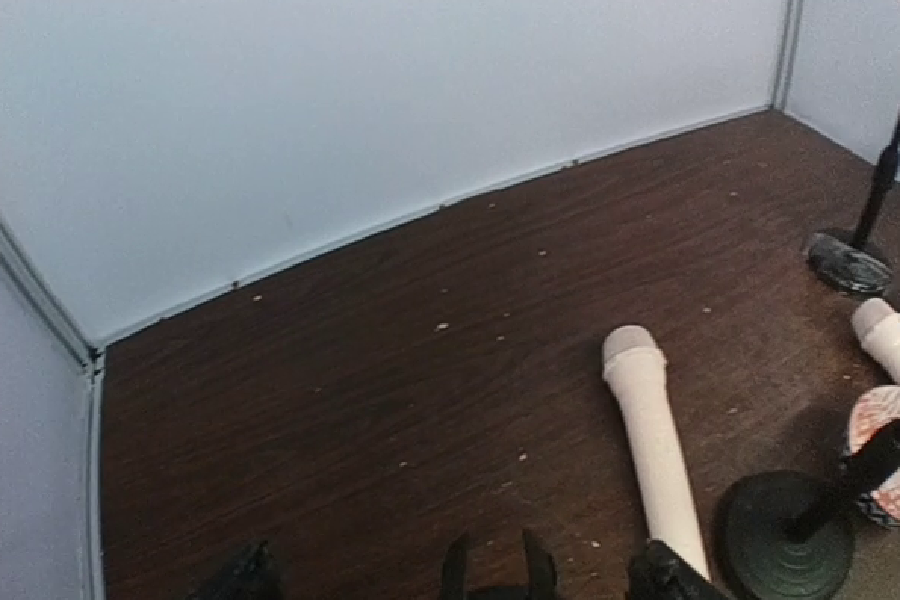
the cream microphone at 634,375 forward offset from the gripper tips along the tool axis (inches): 9.5
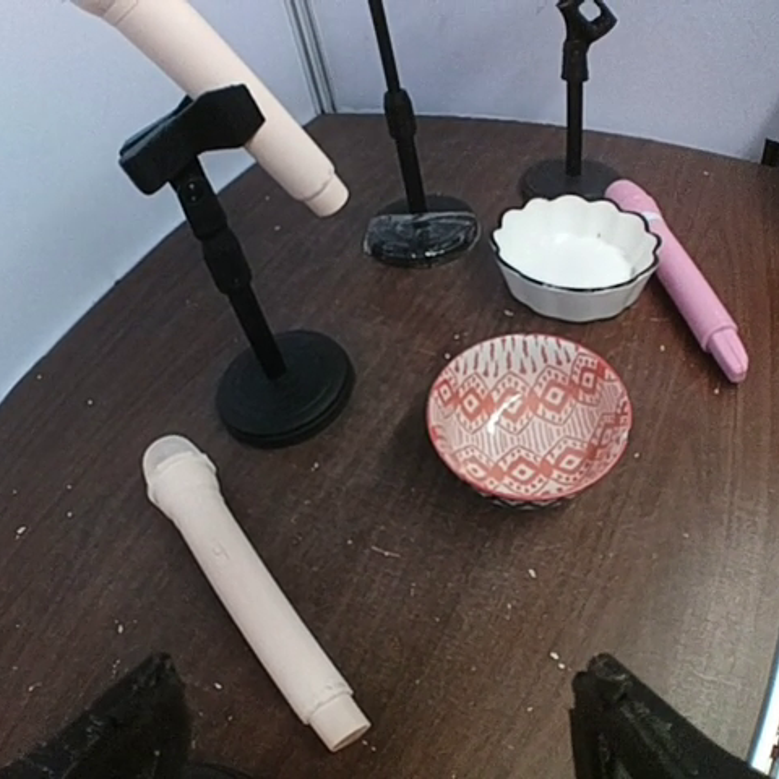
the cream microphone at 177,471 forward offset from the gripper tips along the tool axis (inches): 8.8
